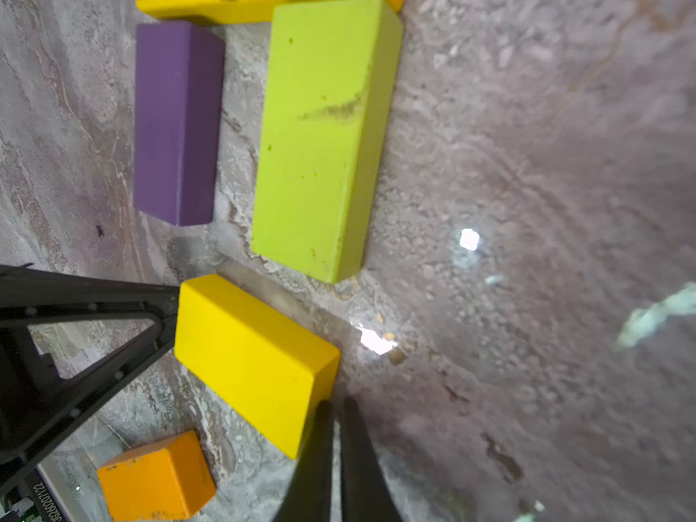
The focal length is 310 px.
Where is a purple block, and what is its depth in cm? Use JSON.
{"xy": [178, 83], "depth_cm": 9.9}
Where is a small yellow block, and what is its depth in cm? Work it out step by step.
Pixel: (267, 365)
Edges: (222, 398), (276, 311)
Size in the image = sqrt((276 - 222)^2 + (398 - 311)^2) = 102 px
Actual size ≈ 3.3 cm
Distance from the camera = focal length * actual size / size in the image = 310 * 3.3 / 102 = 10.0 cm
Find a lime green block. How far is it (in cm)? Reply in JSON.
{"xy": [335, 48], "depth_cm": 6.9}
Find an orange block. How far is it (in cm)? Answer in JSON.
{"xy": [157, 482], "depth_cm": 14.0}
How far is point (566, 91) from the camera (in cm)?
6.2
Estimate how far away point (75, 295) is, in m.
0.10
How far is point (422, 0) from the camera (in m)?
0.07
